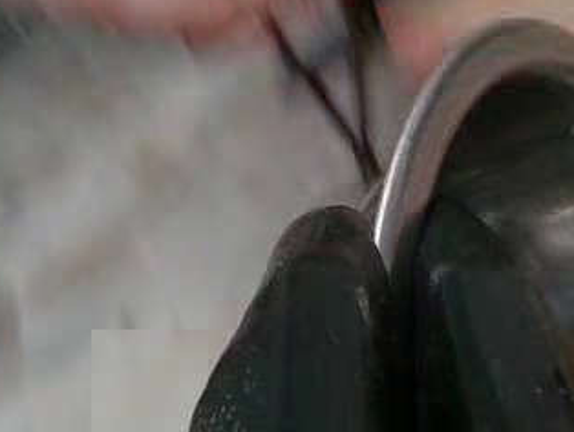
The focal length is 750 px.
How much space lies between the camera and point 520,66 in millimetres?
108

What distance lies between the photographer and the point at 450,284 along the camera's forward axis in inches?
2.83

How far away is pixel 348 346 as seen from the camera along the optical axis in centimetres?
6.4

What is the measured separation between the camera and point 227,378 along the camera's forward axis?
6.7 cm

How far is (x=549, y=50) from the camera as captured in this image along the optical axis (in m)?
0.115

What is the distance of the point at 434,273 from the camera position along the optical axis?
7.5 cm

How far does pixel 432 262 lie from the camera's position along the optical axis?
0.252 feet

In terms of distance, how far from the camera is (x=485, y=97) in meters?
0.106

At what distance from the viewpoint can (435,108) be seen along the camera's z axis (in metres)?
0.093
